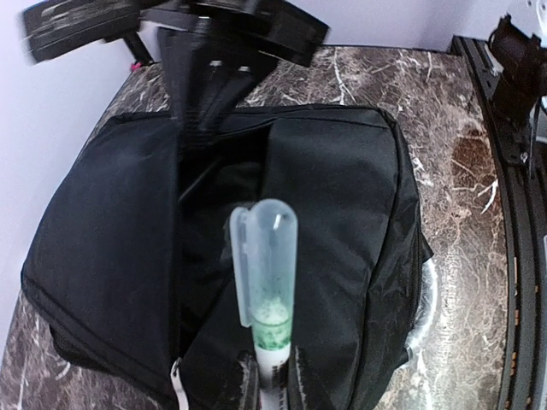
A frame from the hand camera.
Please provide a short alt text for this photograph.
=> A capped, pen-like object is held in front of a black fabric bag on a marbled surface.
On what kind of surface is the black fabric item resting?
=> A brown marbled surface
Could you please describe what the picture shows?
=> The picture shows a pen-like object with a translucent cap at the gripper, with an open black fabric bag behind it on a brown marbled surface and dark mechanical parts around the edges.
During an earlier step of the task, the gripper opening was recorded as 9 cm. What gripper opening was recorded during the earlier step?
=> 9 cm
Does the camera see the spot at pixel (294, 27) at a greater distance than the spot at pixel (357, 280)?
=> Nope.
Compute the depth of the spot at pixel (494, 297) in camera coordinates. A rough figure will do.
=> Roughly 23 cm.
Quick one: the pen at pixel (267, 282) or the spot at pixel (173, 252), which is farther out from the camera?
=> The spot at pixel (173, 252).
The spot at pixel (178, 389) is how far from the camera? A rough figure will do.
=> Roughly 16 cm.
